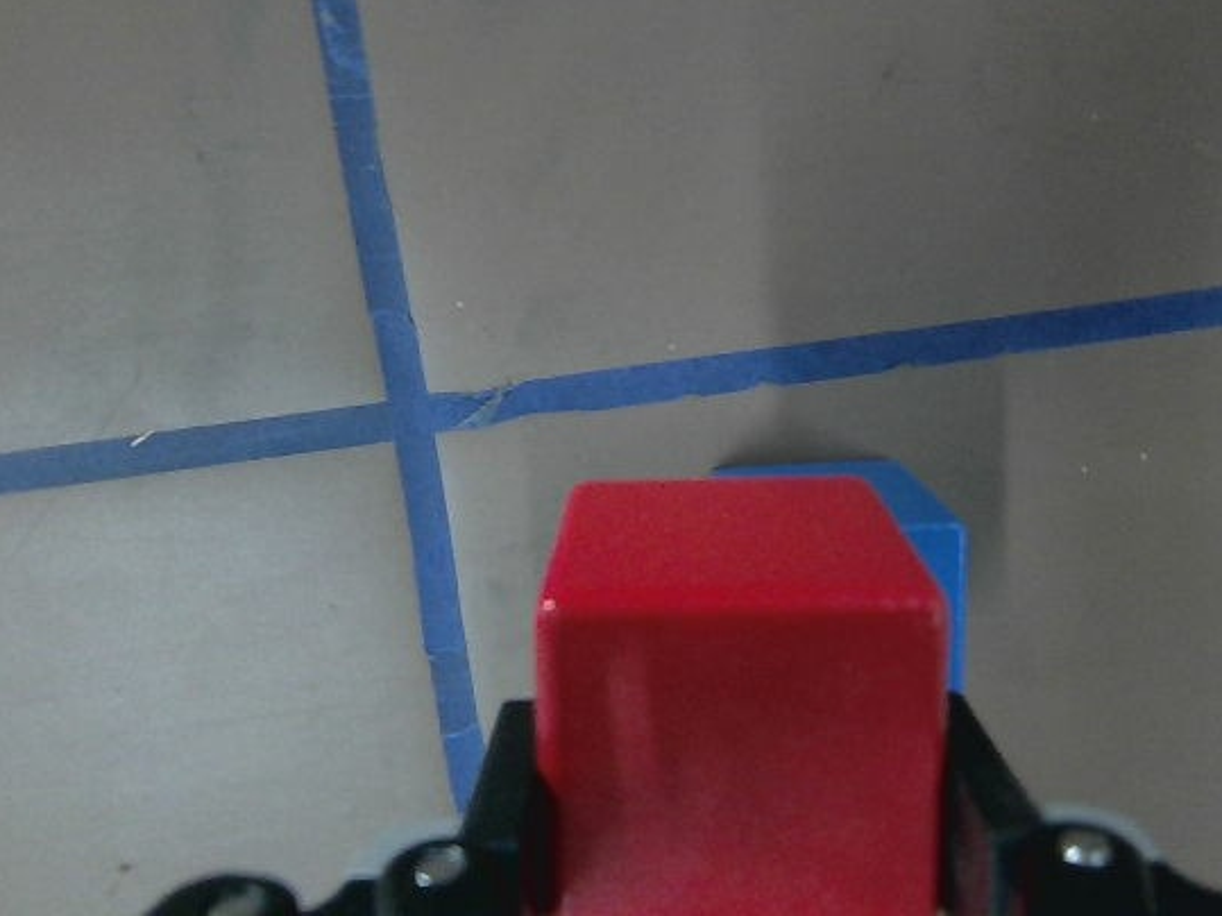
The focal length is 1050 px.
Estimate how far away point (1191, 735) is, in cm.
28.5
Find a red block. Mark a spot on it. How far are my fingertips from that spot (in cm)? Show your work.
Where the fingertips would meet: pixel (730, 758), depth ≈ 16.0 cm
Red block: pixel (744, 633), depth ≈ 12.6 cm
Ahead = object depth - fingertip depth = 12.6 - 16.0 = -3.4 cm
Right of the fingertips ≈ -0.1 cm
Down from the fingertips ≈ -2.8 cm
Total distance = √(ahead² + right² + down²) = √((-3.4)² + (-0.1)² + (-2.8)²) = 4.4 cm
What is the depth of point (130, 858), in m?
0.275
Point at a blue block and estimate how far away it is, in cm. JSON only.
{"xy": [942, 540], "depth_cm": 21.8}
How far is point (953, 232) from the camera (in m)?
0.256
